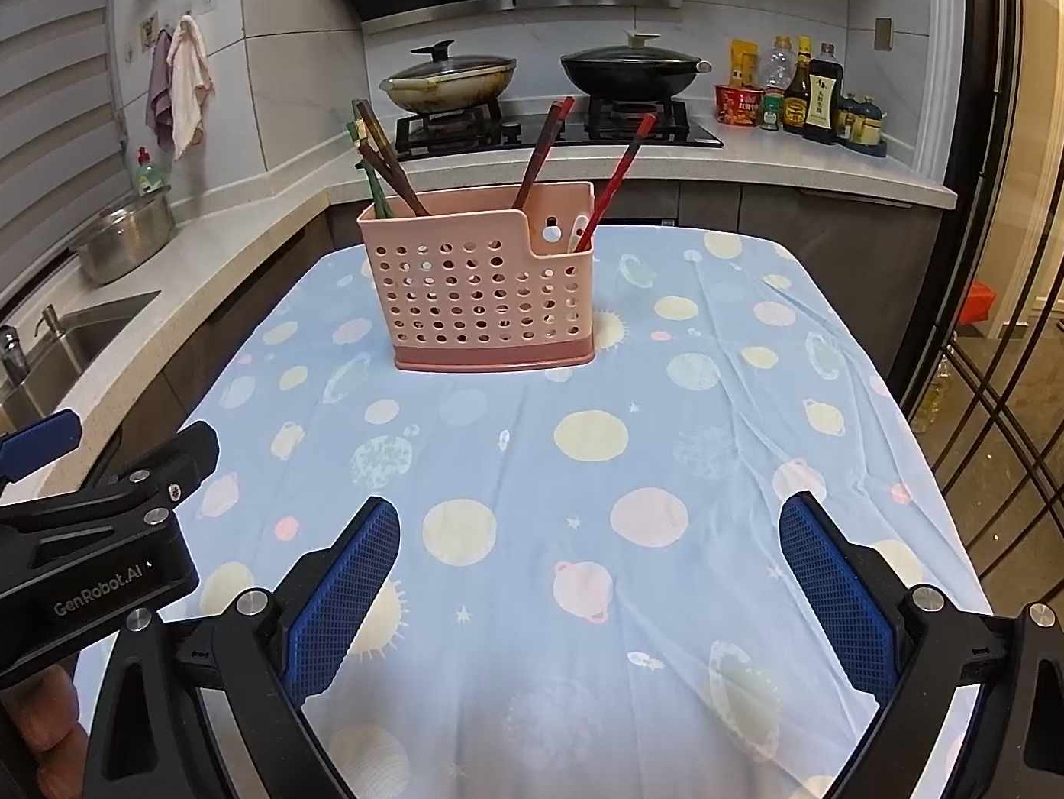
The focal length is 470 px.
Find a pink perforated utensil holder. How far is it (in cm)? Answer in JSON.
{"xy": [480, 295], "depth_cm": 36.7}
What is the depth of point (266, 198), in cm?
75.2
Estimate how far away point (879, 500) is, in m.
0.288
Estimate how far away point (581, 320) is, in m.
0.393
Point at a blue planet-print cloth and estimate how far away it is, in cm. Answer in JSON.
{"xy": [588, 453], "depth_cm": 33.4}
